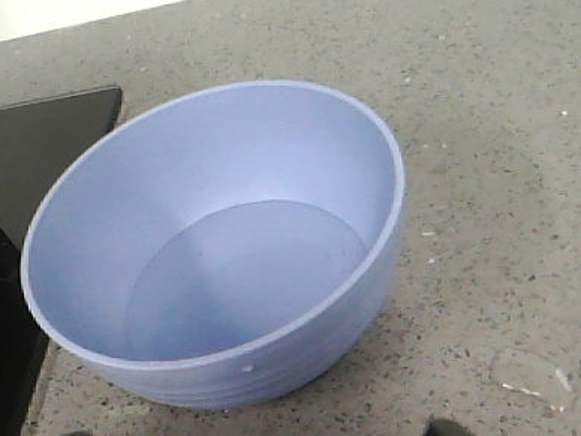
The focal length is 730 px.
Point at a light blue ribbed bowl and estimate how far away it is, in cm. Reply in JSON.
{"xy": [211, 253], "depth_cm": 34.3}
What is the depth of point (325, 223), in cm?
33.2
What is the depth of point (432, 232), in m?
0.334
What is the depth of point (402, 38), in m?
0.441
